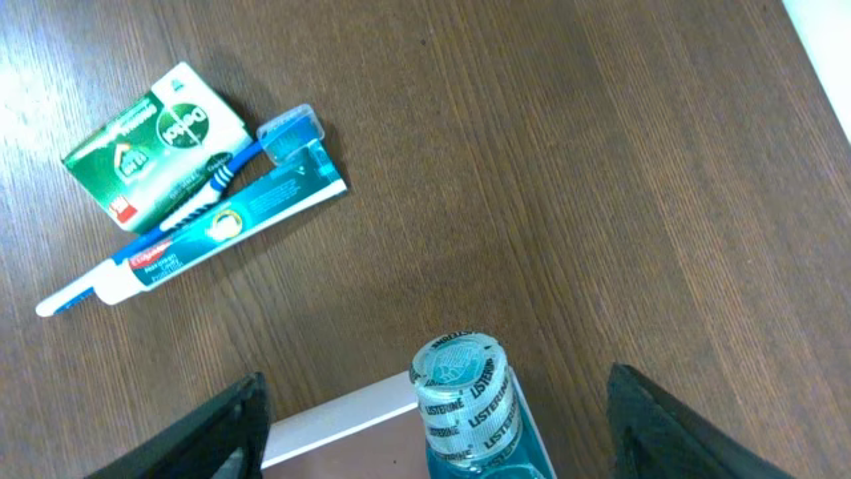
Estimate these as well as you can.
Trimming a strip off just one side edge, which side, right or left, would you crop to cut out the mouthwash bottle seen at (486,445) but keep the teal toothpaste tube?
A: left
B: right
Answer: B
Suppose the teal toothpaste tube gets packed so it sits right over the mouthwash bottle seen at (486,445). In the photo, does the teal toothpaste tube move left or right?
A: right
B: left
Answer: A
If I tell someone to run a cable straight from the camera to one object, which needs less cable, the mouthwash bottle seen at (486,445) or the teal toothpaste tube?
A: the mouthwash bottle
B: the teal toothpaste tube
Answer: A
